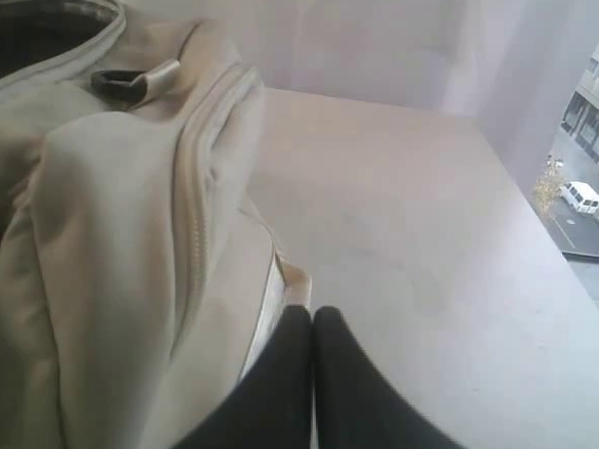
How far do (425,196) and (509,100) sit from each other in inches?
13.85

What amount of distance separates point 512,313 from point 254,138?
280 mm

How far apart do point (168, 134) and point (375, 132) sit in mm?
493

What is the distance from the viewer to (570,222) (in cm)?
219.3

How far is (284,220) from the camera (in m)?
0.453

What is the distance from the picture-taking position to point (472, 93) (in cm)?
77.2

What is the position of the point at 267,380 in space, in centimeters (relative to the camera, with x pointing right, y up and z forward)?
(-0.5, -2.6, 8.4)

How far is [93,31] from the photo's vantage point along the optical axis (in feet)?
1.103

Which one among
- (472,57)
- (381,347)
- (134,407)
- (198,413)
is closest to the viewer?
(134,407)

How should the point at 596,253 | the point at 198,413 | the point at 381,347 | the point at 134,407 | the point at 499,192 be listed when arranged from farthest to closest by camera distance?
1. the point at 596,253
2. the point at 499,192
3. the point at 381,347
4. the point at 198,413
5. the point at 134,407

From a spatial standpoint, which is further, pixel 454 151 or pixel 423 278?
pixel 454 151

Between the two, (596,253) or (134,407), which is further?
(596,253)

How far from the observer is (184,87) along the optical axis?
0.242 metres

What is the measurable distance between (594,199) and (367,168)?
2.161m

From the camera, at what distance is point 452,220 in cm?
49.6

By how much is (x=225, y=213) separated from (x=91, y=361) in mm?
63

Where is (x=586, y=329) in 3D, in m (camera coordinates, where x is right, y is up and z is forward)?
(0.222, -0.081, 0.392)

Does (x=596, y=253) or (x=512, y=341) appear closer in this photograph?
(x=512, y=341)

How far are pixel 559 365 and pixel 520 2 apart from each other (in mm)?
549

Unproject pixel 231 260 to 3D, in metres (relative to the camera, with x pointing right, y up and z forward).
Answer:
(-0.044, -0.023, 0.329)

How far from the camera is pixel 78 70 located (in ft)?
0.789

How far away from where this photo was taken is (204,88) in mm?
229

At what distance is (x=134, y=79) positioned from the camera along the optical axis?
242mm
